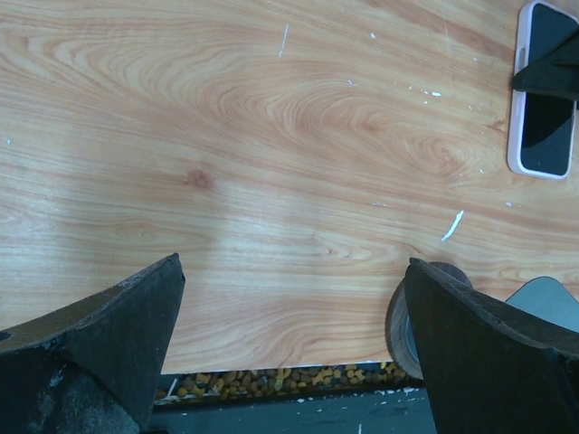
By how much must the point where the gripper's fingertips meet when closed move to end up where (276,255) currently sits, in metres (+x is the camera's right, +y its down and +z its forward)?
(-0.010, 0.006, 0.104)

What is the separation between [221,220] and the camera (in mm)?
237

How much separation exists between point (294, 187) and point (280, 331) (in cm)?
9.5

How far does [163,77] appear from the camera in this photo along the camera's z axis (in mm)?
220

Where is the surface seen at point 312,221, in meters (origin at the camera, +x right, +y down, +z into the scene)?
(0.016, 0.003, 0.263)

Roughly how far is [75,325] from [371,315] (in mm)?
236

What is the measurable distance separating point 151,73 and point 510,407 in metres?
0.219

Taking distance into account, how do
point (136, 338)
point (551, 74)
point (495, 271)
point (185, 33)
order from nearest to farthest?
point (136, 338)
point (185, 33)
point (551, 74)
point (495, 271)

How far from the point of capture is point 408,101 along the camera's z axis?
29.3 centimetres

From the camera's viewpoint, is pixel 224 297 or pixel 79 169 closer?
pixel 79 169

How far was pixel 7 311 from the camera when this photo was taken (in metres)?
0.194

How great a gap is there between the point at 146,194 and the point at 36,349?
161mm

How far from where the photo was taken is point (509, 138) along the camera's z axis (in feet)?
1.121

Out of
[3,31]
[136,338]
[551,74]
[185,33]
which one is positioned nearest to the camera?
[136,338]

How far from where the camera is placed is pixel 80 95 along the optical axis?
0.203 metres

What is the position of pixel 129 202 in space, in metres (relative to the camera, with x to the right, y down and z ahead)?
(-0.087, -0.008, 0.215)

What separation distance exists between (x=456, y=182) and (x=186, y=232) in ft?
0.718

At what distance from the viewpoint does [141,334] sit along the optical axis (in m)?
0.108

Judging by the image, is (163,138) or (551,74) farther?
(551,74)

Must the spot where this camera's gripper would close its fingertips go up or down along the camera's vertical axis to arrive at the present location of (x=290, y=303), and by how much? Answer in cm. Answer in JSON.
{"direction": "down", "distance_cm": 3.9}

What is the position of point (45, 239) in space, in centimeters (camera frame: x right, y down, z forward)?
(-12.4, 1.1, 19.9)

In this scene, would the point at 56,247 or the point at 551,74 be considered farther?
the point at 551,74

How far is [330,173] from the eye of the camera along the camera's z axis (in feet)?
0.878

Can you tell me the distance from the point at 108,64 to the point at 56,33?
0.026 metres

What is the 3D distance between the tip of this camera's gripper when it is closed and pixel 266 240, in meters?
0.102

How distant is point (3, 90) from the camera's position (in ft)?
0.621

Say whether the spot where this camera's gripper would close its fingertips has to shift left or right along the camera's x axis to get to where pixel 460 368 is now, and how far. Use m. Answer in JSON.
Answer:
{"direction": "right", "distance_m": 0.043}
